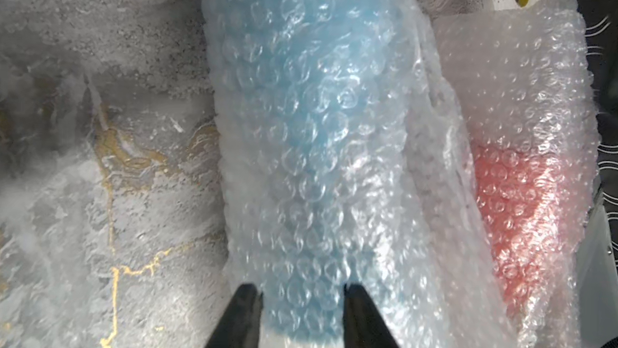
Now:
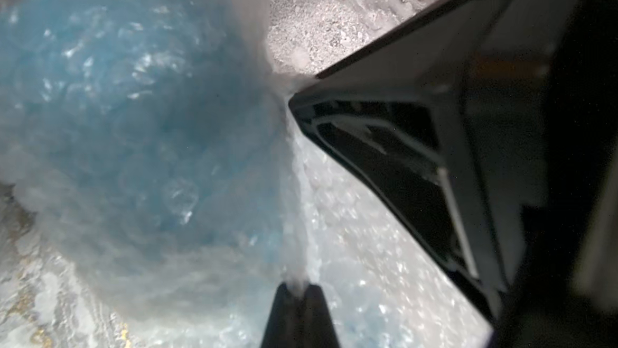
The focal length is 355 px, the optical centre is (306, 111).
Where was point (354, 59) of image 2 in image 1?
moved
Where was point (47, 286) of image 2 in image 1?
[27, 347]
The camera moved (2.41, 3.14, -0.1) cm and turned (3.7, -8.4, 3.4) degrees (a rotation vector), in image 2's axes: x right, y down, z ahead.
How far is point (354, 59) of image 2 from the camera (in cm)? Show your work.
Match in image 1: it moved, so can't triangulate
Estimated depth ≈ 9.1 cm
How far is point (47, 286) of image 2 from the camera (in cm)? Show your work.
Match in image 1: (27, 347)
Lens distortion: small, but non-square pixels can throw off triangulation
Estimated depth ≈ 14.0 cm
